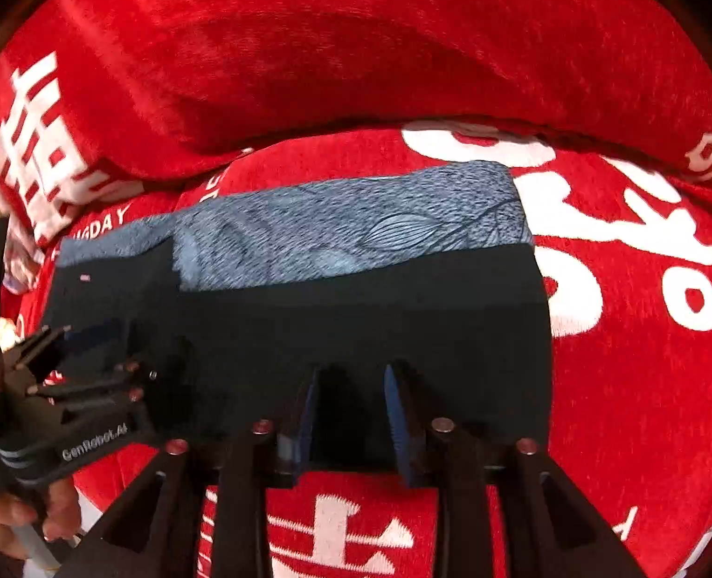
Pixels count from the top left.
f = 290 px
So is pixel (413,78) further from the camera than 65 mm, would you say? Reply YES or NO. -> YES
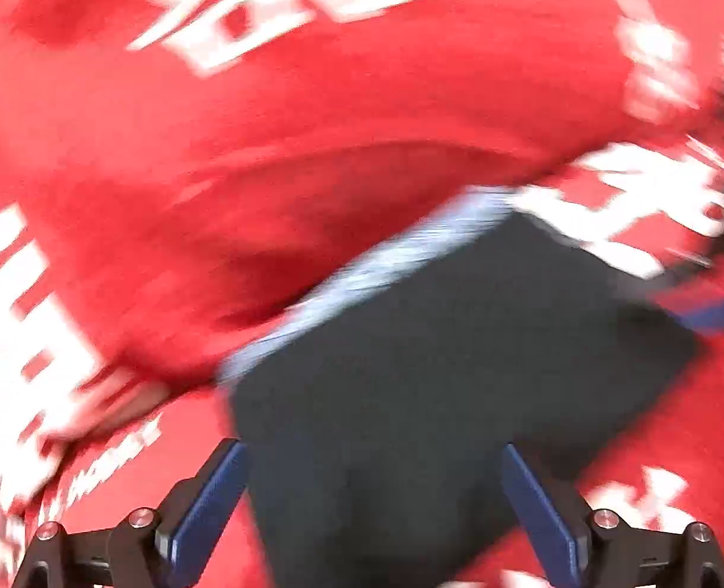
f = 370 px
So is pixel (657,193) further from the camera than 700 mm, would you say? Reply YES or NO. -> NO
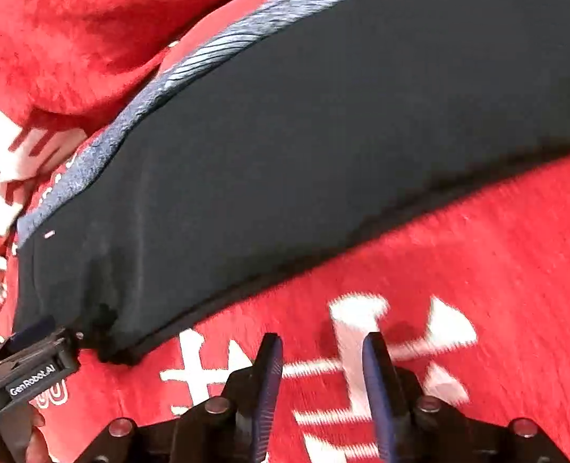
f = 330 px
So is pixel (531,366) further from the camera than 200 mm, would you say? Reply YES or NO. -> NO
